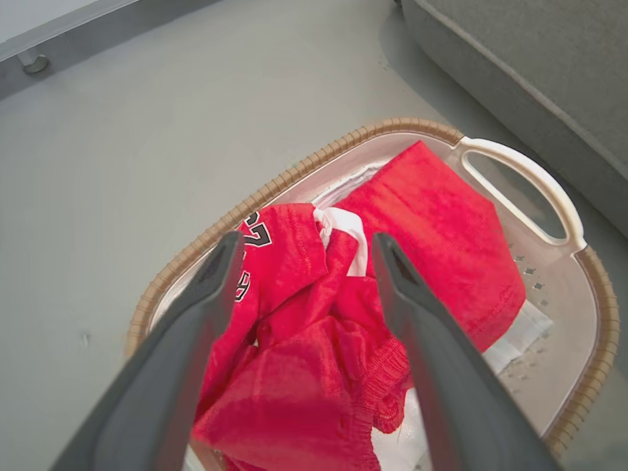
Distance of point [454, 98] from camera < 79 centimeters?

yes

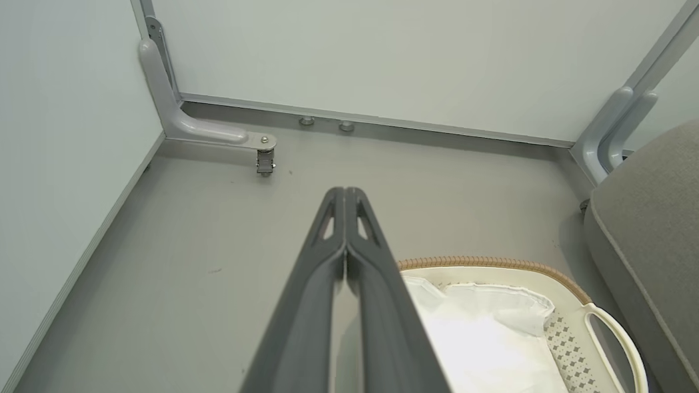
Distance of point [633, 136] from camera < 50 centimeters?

no

